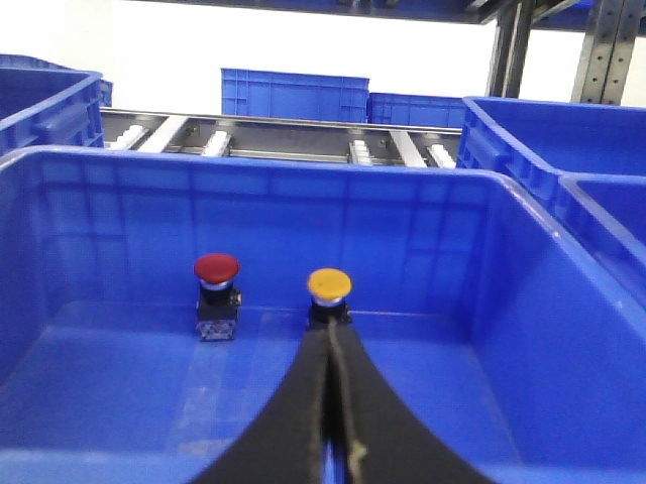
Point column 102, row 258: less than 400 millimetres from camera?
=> Nope
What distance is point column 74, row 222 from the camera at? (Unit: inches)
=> 18.1 inches
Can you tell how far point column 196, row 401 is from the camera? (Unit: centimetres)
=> 40.4 centimetres
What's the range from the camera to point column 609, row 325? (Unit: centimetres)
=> 28.0 centimetres
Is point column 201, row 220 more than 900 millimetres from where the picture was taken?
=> Nope
